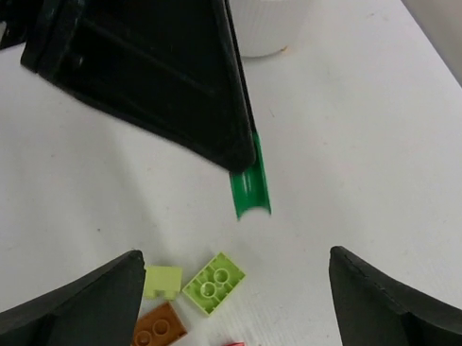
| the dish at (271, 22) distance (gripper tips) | 30 cm |
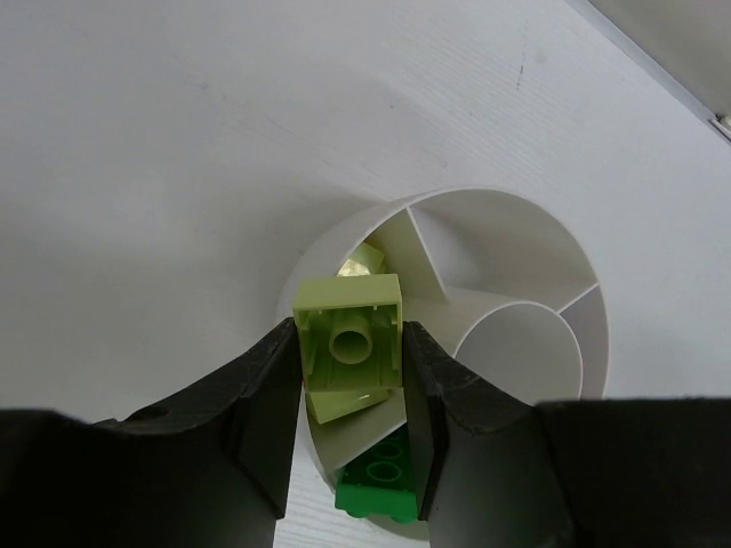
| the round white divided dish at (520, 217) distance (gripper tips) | 10 cm |
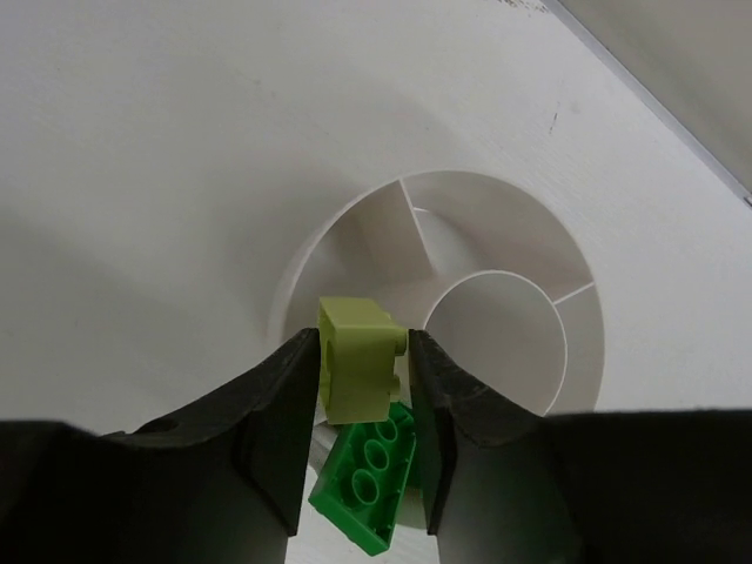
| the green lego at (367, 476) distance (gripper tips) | 6 cm |
